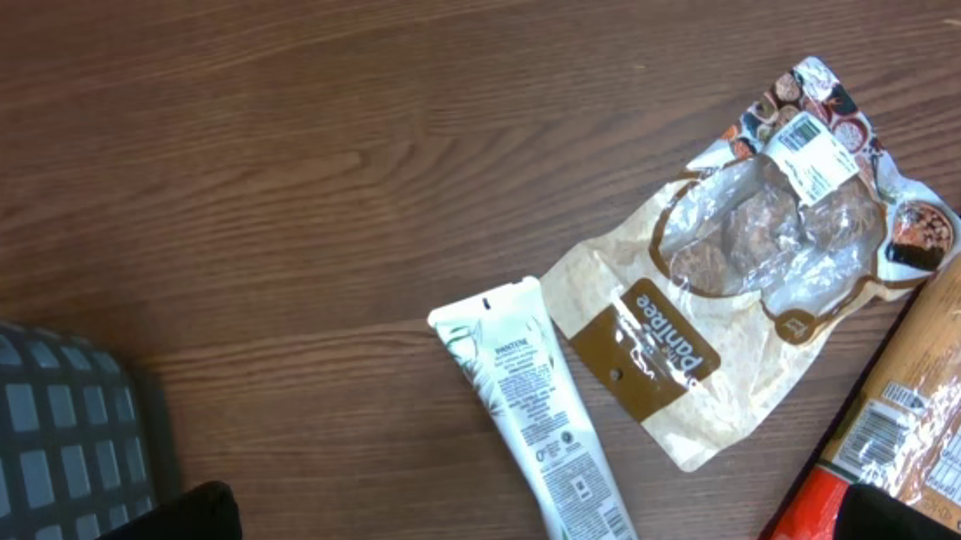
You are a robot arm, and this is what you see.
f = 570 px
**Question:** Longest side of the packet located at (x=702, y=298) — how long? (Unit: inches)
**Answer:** Approximately 8.6 inches

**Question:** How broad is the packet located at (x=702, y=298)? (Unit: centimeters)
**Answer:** Approximately 13.5 centimeters

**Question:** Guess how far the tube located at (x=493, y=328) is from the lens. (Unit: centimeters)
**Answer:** Approximately 34.6 centimeters

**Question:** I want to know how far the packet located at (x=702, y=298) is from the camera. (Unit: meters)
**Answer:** Approximately 0.336 meters

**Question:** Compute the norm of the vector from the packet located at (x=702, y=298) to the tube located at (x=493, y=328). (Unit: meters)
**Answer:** Approximately 0.126 meters

